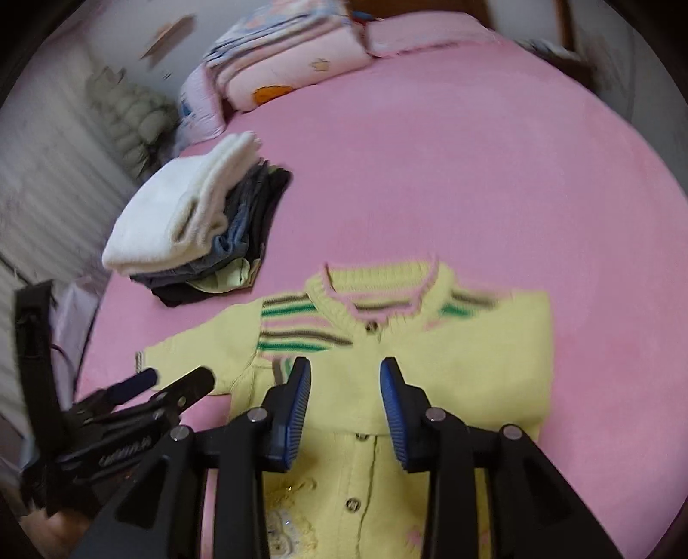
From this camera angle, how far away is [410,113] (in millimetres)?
459

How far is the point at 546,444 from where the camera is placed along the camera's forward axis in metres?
0.15

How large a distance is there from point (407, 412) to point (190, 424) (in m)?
0.34

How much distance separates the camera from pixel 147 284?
0.40 meters

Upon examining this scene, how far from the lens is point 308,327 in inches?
11.27

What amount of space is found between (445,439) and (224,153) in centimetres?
45.3

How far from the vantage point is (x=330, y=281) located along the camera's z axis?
307 mm

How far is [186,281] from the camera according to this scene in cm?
38.7

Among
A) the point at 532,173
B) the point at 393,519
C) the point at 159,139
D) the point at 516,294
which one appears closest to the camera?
the point at 393,519

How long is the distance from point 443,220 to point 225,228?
0.30 metres

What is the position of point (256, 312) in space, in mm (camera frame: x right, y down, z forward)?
(-113, 20, 320)

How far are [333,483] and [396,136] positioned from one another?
1.745 ft

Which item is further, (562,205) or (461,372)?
(562,205)

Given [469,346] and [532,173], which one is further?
[532,173]

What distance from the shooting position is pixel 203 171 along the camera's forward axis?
0.33 m

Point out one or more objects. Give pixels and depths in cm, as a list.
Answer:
- yellow cardigan (452, 370): 21.0 cm
- pink-edged collar (379, 297): 27.5 cm
- pink bed (452, 172): 33.2 cm

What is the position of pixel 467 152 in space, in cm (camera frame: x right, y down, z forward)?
(19.6, -23.1, 34.4)

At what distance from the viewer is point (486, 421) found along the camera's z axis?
0.18 metres
